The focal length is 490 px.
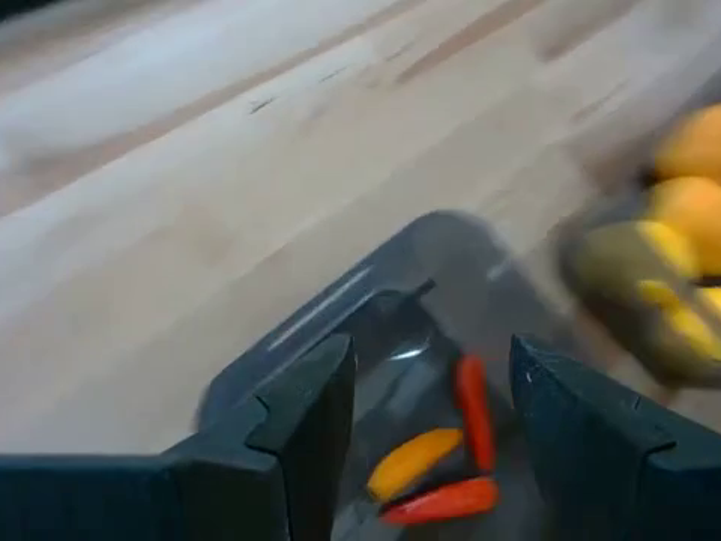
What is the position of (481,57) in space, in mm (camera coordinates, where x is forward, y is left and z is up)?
(337, -85, 150)

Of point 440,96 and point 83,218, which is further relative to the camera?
point 440,96

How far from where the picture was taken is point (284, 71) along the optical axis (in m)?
0.299

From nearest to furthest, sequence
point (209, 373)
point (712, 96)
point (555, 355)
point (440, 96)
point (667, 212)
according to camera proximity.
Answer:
point (555, 355) < point (209, 373) < point (667, 212) < point (440, 96) < point (712, 96)

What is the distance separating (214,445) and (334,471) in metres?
0.030

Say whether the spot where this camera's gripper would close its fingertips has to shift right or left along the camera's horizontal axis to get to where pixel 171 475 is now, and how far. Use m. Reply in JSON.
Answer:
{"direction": "left", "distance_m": 0.031}

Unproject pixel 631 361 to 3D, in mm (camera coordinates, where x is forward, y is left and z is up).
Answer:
(293, -171, -57)

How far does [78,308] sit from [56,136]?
0.303ft

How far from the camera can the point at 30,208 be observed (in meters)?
0.247

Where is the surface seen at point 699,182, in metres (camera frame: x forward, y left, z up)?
(0.285, -0.209, 0.054)

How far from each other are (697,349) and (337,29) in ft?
0.942

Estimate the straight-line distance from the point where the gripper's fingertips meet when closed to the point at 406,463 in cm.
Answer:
14.6

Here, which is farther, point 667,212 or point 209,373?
point 667,212

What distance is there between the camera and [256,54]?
0.978ft

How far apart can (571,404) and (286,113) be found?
0.844 ft

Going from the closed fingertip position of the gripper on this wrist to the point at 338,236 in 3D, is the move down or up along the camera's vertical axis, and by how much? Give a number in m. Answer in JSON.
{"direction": "up", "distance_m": 0.039}

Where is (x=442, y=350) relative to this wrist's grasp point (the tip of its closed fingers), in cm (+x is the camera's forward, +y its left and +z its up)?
(16.0, -2.8, -2.5)

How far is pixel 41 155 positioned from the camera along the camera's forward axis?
0.255 metres

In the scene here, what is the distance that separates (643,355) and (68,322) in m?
0.315

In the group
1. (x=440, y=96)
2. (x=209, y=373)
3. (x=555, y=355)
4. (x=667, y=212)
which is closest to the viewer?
(x=555, y=355)

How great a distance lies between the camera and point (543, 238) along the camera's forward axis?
30.6 centimetres

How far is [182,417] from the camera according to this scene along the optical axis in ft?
0.770

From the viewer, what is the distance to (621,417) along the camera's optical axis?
0.066 meters

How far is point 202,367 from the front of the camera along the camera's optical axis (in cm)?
24.3

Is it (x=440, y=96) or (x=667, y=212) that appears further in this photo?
(x=440, y=96)

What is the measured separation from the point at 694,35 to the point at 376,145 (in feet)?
1.057

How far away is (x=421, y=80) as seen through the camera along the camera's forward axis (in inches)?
12.60
